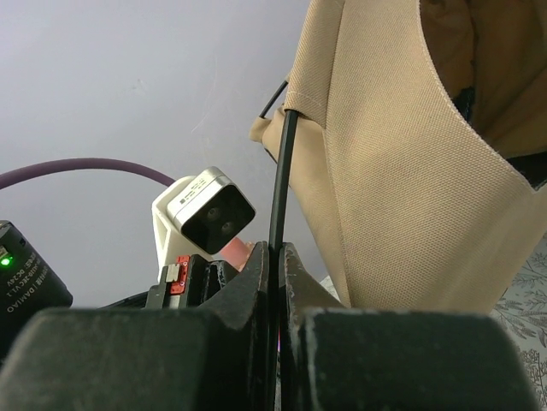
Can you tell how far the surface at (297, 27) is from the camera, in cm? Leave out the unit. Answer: 48
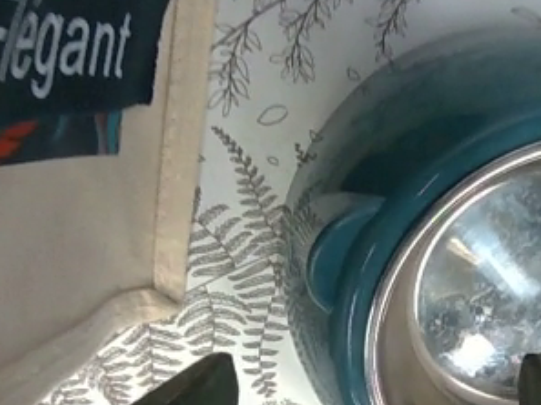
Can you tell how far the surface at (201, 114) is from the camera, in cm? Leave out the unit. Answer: 25
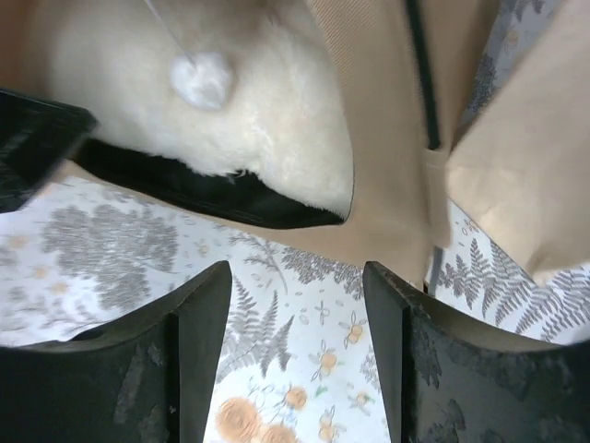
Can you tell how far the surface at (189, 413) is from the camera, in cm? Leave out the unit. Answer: 10
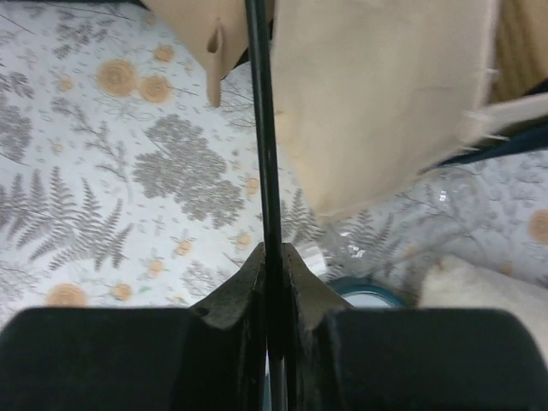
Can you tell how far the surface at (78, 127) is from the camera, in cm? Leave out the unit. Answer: 34
